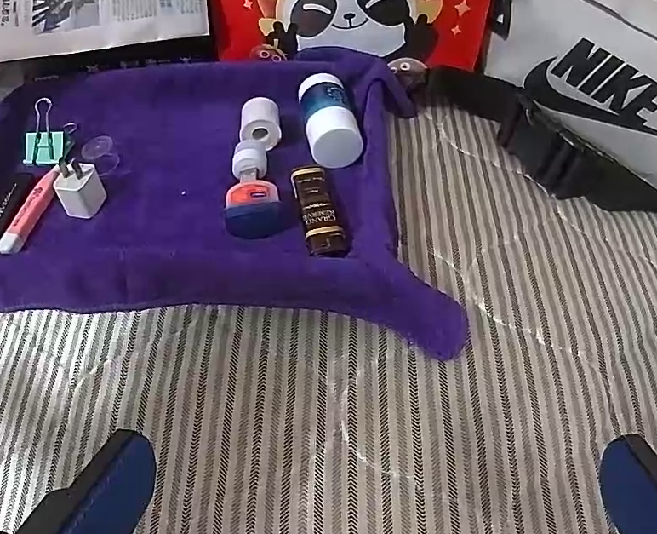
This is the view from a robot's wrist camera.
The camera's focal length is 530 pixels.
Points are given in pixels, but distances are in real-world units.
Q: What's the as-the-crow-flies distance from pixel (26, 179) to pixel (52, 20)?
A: It's about 13.6 cm.
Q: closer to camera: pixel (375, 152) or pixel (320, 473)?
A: The nearer one is pixel (320, 473).
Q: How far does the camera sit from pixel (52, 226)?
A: Looks like 34.1 cm.
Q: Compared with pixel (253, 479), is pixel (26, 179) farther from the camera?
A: yes
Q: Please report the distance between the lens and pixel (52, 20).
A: It's roughly 36.1 cm from the lens.
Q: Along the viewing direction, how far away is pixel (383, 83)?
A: Roughly 37.8 cm.
